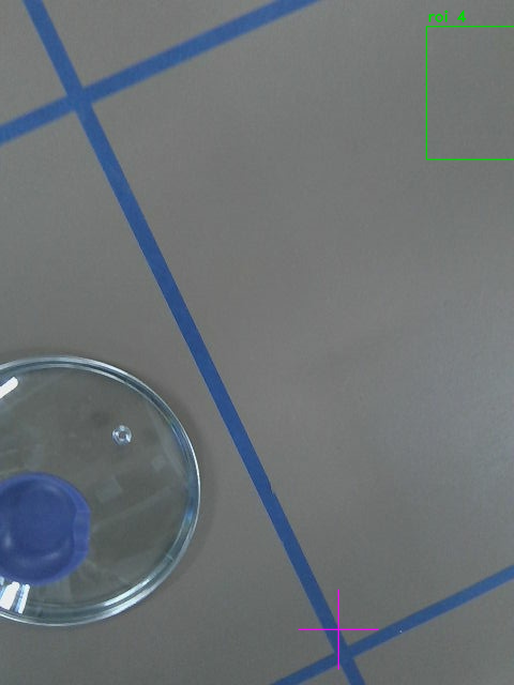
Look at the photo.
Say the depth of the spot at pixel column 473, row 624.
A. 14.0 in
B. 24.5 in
A. 14.0 in
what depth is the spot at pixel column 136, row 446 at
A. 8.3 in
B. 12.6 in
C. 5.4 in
B. 12.6 in
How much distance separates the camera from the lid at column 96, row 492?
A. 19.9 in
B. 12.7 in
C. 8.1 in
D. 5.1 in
B. 12.7 in
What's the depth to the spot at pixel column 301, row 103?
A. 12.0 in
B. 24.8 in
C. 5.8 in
A. 12.0 in
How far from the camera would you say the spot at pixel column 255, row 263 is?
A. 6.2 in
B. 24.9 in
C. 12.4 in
C. 12.4 in
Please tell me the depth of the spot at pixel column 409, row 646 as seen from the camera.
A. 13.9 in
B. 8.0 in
A. 13.9 in
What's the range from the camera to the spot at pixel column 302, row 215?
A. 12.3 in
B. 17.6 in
A. 12.3 in
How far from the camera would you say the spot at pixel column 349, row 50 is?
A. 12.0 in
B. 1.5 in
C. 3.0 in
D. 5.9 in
A. 12.0 in
